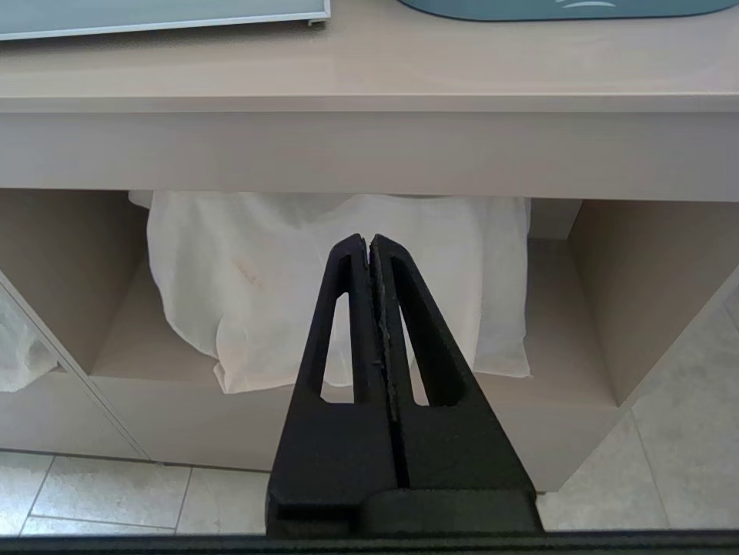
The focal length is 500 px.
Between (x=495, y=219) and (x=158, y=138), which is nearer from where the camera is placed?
(x=158, y=138)

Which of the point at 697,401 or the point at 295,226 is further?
the point at 697,401

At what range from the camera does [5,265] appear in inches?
22.95

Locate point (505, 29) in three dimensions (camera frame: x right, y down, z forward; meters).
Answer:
(0.116, -0.213, 0.439)

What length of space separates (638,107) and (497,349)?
18.11 inches

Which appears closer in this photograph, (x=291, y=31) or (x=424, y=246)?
(x=291, y=31)

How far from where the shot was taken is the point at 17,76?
1.292 feet

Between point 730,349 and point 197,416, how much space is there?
1.261 meters

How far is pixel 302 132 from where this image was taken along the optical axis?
40.2 centimetres

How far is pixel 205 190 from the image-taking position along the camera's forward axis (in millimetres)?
458

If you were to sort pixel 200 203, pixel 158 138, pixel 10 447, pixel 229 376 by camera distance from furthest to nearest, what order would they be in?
pixel 10 447 > pixel 229 376 > pixel 200 203 > pixel 158 138

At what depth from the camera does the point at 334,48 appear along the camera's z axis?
417 mm

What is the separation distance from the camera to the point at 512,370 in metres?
0.777

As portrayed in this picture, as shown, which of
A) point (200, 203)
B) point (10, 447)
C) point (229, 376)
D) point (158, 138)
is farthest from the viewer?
point (10, 447)

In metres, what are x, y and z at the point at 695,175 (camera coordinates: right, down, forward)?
(0.268, -0.084, 0.433)

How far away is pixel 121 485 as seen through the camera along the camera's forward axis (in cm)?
103.3

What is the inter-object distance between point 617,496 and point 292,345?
31.99 inches

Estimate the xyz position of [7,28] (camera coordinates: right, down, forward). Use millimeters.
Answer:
(-316, -217, 406)

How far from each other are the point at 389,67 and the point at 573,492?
40.23 inches

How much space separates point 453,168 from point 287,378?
0.445 meters

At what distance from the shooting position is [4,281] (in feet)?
1.935

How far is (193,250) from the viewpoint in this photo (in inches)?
25.74

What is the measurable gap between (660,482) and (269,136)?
1.133 m
